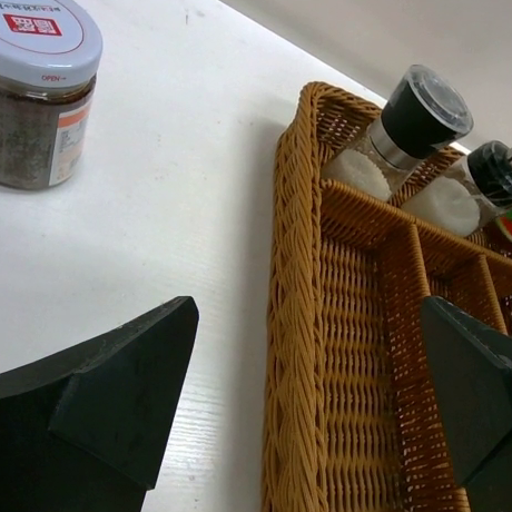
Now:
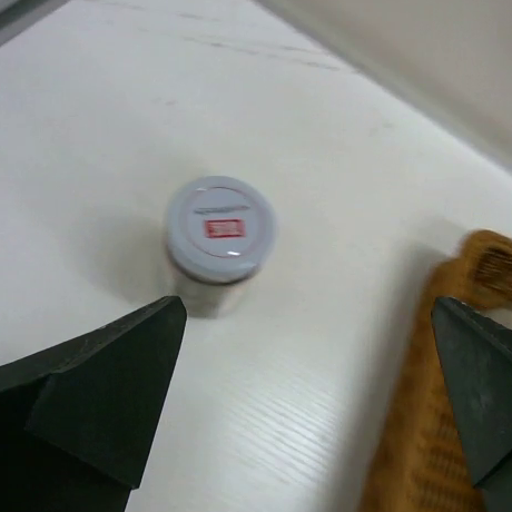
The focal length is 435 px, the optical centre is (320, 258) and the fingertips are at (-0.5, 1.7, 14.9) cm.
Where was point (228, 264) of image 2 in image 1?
[56, 61]
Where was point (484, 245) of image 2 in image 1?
[319, 96]
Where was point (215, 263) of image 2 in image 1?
[36, 58]
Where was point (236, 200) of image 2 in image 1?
[41, 0]
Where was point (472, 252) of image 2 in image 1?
[311, 105]
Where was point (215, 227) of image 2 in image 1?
[22, 23]
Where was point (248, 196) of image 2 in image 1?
[55, 0]
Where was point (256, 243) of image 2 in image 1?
[85, 46]
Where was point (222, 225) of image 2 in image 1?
[30, 22]
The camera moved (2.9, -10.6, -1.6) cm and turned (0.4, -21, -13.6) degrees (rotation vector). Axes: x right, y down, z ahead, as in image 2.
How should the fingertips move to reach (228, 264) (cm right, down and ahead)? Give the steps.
In image 1: (56, 61)
Lens distortion: small
Without the rotation = (56, 61) rotated by (-0.4, 21, 13.6) degrees = (285, 55)
Disparity in y = 55 - 264 = -209 px
Pixels from centre = 55 - 258 = -203 px
Depth = (focal length · move down - pixels from centre · move ahead) / disparity = (435 · (-10.6) - (-203) · (-1.6)) / (-209) = (-4611 - 324.8) / (-209) = -4935.8 / (-209) = 23.6 cm
Right of the camera = (x - centre x) · depth / focal length = (228 - 320) · 23.6 / 435 = -5.0 cm
Down from the camera = (y - centre y) · depth / focal length = (264 - 258) · 23.6 / 435 = 0.3 cm
From the fingertips = (right, down, depth) - fingertips = (-5.0, 0.3, 23.6) - (-0.5, 1.7, 14.9) = (-4.5, -1.4, 8.7) cm
Is that point where the fingertips would close? no
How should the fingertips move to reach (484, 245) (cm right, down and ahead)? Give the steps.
In image 1: (319, 96)
Lens distortion: small
Without the rotation = (319, 96) rotated by (-0.4, 21, 13.6) degrees = (527, 110)
Disparity in y = 110 - 245 = -135 px
Pixels from centre = 110 - 258 = -148 px
Depth = (focal length · move down - pixels from centre · move ahead) / disparity = (435 · (-10.6) - (-148) · (-1.6)) / (-135) = (-4611 - 236.8) / (-135) = -4847.8 / (-135) = 35.9 cm
Right of the camera = (x - centre x) · depth / focal length = (484 - 320) · 35.9 / 435 = 13.5 cm
Down from the camera = (y - centre y) · depth / focal length = (245 - 258) · 35.9 / 435 = -1.1 cm
From the fingertips = (right, down, depth) - fingertips = (13.5, -1.1, 35.9) - (-0.5, 1.7, 14.9) = (14.0, -2.8, 21.0) cm
Is that point where the fingertips would close? no
